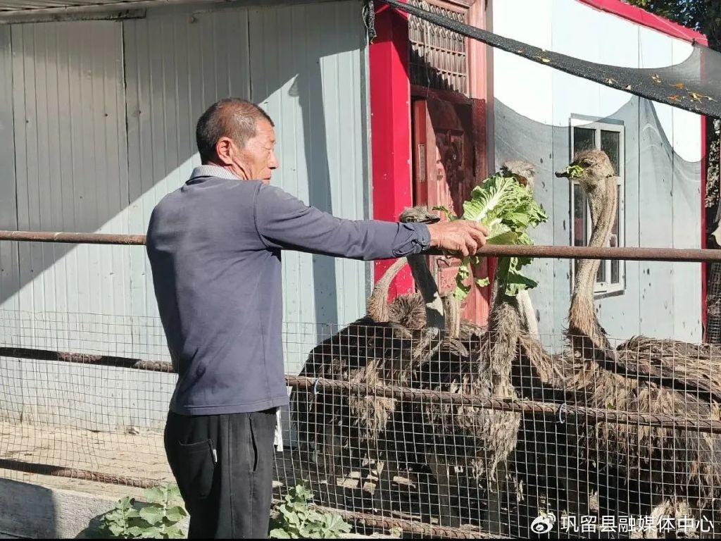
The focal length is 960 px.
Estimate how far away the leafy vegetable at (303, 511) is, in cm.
425.0
